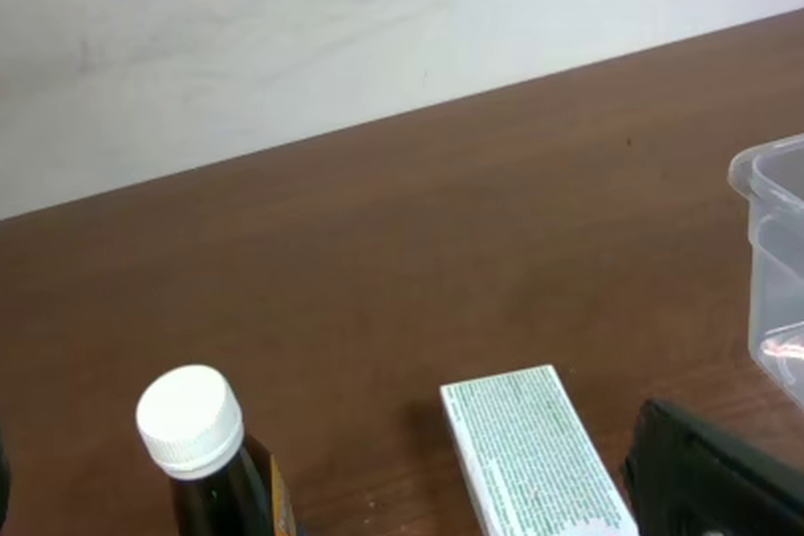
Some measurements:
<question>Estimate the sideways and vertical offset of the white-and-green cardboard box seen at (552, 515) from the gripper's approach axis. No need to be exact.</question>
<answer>right: 8 centimeters and down: 13 centimeters</answer>
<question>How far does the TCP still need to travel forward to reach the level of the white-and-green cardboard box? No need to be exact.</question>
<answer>about 9 centimeters</answer>
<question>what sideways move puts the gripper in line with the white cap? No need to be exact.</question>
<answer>left: 4 centimeters</answer>
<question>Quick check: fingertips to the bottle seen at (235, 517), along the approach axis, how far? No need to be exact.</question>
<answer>about 6 centimeters</answer>
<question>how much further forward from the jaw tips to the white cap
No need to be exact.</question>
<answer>about 6 centimeters</answer>
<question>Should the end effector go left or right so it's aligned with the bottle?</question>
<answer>left</answer>
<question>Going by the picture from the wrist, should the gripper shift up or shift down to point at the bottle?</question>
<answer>down</answer>
